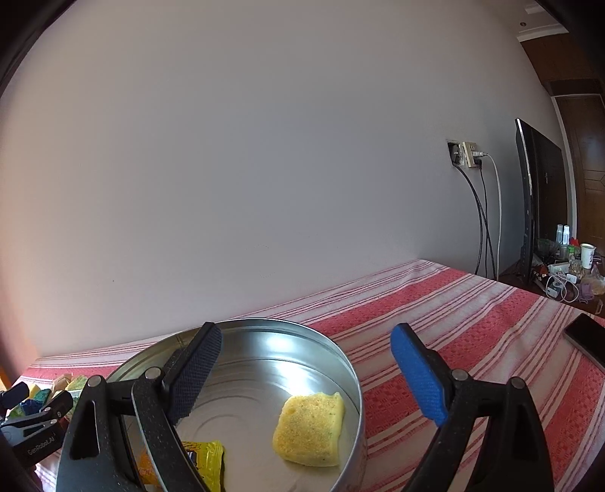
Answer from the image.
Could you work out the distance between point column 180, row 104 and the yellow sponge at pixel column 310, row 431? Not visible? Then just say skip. 531 mm
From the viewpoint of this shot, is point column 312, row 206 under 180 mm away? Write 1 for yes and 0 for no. 0
